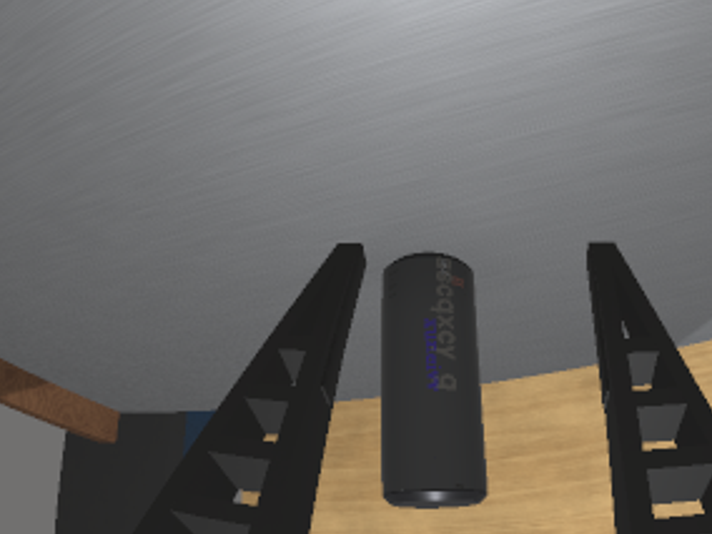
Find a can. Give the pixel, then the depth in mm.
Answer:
[429,384], 302 mm

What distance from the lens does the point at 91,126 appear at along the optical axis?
0.263 meters

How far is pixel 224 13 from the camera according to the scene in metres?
0.201

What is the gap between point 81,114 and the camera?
256 millimetres

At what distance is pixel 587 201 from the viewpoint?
28.7cm

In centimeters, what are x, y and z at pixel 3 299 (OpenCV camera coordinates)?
(-29.8, 3.8, 46.9)

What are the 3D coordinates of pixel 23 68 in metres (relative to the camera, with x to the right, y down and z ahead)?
(-0.147, -0.075, 0.232)

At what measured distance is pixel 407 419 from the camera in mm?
298

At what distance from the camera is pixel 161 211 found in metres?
0.322

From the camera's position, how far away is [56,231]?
355 mm

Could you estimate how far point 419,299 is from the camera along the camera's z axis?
324 mm
